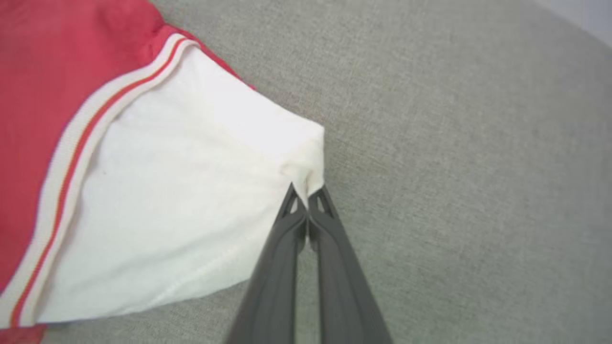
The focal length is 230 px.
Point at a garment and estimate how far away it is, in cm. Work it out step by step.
Pixel: (126, 110)
Edge pixels: (161, 18), (161, 304)
Size in the image = 304 − 18 = 286 px
Physical size ≈ 17.3 cm
Distance = focal length × physical size / size in the image = 230 × 17.3 / 286 = 13.9 cm
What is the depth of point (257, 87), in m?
0.145
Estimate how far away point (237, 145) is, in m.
0.136
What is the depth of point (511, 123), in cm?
16.4
